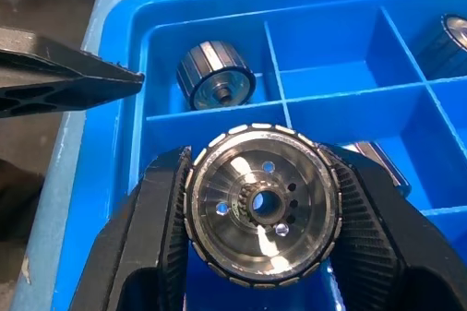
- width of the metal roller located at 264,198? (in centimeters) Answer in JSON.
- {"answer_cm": 3.3}
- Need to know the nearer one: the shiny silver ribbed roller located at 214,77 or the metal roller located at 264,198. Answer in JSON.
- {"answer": "metal roller"}
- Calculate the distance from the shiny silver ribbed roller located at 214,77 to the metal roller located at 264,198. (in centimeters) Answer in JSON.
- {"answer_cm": 8.8}
